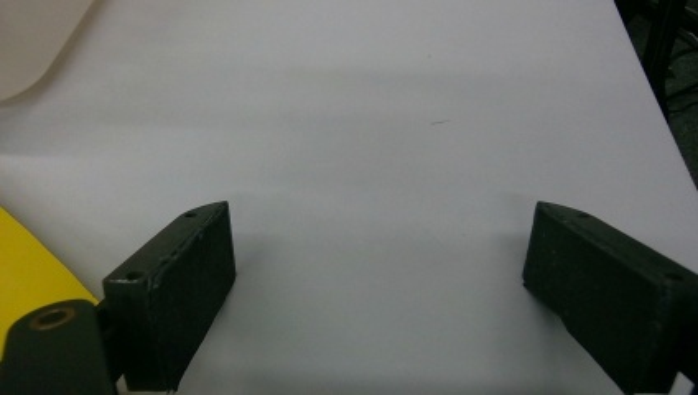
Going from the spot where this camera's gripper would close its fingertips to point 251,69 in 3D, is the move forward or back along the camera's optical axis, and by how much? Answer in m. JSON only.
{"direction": "forward", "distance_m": 0.024}

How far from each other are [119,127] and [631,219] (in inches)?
6.70

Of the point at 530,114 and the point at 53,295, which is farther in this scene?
the point at 530,114

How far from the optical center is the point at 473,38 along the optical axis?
5.65 inches

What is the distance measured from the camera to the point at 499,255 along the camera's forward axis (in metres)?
0.103

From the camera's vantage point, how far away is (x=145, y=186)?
4.47 inches

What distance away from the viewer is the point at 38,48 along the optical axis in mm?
123

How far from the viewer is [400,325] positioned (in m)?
0.094

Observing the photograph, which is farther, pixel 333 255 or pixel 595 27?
pixel 595 27

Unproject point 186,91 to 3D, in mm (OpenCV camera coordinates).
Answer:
(-60, -39, 131)

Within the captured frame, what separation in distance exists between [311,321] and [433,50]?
0.111m

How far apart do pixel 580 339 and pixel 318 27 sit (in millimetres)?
138

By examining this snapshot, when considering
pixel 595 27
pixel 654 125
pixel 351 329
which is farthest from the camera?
pixel 595 27

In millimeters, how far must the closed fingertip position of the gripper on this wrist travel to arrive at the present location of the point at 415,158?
24

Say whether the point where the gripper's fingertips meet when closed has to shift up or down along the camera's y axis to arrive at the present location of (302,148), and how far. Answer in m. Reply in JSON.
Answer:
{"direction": "up", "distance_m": 0.023}

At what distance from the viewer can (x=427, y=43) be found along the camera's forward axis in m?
0.142

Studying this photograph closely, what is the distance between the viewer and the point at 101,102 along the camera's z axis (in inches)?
5.09

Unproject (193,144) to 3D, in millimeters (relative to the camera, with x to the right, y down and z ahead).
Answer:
(-52, -18, 121)

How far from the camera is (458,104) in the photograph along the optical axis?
12.8 cm

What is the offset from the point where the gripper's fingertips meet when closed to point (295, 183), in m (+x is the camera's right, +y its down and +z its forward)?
(-0.026, -0.011, 0.001)

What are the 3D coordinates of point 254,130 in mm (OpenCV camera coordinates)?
(-32, -23, 123)

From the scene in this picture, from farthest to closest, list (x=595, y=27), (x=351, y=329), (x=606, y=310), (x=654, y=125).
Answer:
1. (x=595, y=27)
2. (x=654, y=125)
3. (x=351, y=329)
4. (x=606, y=310)

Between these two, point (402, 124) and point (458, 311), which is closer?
point (458, 311)

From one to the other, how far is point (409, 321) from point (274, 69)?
10.2 cm

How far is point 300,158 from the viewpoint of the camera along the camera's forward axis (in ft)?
0.387

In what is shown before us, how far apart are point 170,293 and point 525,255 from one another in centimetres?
9.3

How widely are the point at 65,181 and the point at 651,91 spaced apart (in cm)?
20.7
